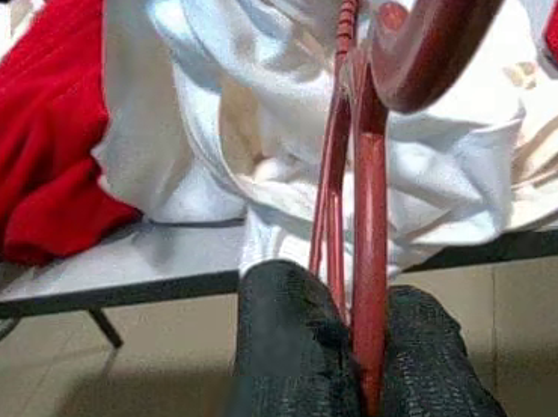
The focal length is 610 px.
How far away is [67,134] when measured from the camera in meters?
0.443

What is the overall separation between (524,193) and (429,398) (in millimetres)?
225

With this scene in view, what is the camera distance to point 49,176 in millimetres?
447

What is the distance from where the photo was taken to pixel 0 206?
0.429 m

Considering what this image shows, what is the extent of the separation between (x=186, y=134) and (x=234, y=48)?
8.3cm

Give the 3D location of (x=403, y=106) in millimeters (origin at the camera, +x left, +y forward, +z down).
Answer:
(-13, 62, -10)

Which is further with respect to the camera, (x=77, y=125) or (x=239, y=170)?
(x=77, y=125)

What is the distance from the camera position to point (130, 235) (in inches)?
15.31

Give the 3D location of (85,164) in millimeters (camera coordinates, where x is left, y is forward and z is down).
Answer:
(137, 444, -30)

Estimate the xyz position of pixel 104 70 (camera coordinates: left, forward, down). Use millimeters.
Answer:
(89, 326, -71)

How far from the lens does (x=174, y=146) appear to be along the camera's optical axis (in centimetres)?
35.5

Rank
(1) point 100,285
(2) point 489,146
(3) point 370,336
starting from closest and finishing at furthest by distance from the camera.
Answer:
1. (3) point 370,336
2. (2) point 489,146
3. (1) point 100,285

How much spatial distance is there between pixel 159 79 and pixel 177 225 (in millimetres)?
92

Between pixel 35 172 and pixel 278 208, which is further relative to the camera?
pixel 35 172

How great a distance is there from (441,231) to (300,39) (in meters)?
0.101

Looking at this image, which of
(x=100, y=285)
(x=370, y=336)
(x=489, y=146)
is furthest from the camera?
(x=100, y=285)

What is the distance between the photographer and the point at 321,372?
63mm

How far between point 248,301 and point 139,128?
282mm

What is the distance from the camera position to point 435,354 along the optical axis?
2.70 inches

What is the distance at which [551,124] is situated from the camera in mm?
278

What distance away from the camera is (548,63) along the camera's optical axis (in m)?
0.369

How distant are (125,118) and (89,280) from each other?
9.7 cm

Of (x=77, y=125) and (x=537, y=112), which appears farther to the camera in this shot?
(x=77, y=125)
